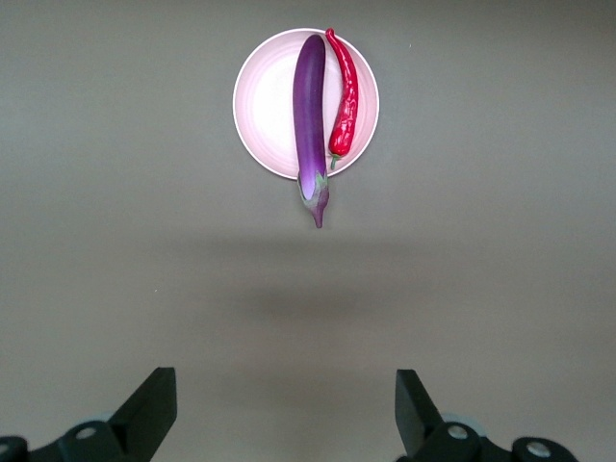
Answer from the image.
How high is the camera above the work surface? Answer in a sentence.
It's 544 mm up.
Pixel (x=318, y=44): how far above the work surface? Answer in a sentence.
Its height is 28 mm.
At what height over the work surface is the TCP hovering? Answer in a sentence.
The drop is 393 mm.
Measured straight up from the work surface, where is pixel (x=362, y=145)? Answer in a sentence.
Its height is 17 mm.
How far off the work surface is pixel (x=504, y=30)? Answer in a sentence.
It's 0 mm up.
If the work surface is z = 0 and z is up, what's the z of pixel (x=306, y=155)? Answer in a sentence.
Its height is 57 mm.
